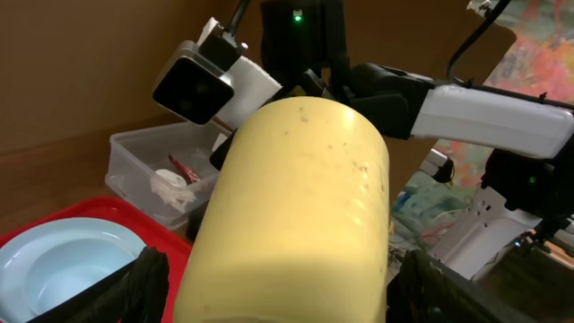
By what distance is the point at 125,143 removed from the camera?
21.36 inches

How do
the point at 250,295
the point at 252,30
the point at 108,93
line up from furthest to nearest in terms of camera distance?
the point at 252,30, the point at 108,93, the point at 250,295

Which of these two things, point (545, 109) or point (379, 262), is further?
point (545, 109)

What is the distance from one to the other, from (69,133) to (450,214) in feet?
7.576

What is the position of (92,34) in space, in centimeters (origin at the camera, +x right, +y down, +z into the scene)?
(-36.9, -24.2, 54.6)

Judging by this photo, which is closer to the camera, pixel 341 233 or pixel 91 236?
pixel 341 233

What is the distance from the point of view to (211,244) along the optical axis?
75 millimetres

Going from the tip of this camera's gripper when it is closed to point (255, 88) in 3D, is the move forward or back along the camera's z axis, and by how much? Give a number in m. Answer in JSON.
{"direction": "forward", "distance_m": 0.099}

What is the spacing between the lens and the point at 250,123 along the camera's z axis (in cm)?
11.1

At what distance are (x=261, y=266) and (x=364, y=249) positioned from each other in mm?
28

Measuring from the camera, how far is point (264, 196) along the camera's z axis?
0.260 ft

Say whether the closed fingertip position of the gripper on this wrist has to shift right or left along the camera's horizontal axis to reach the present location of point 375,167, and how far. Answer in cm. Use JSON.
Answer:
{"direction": "right", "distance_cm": 3.1}

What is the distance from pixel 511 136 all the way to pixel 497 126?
23 mm

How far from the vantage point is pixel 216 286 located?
6.5 cm

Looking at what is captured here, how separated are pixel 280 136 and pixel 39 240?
476 millimetres

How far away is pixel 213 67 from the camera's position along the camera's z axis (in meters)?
0.180

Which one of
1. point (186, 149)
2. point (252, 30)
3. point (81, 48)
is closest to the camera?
point (81, 48)

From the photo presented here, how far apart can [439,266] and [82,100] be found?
72.5 cm

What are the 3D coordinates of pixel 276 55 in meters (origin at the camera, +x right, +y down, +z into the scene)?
(-0.009, -0.089, 0.241)

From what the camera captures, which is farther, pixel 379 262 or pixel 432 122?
pixel 432 122

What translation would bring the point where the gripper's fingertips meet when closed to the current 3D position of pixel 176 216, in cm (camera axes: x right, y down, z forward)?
(-21.0, 6.9, 45.5)

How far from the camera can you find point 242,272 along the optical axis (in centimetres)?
6.6

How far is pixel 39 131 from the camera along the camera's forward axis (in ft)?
1.819

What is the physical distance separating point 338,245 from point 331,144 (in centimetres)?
3.4

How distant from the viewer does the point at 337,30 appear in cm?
24.0

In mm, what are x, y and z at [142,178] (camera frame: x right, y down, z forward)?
(-261, 30, 520)

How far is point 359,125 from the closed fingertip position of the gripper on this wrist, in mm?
56
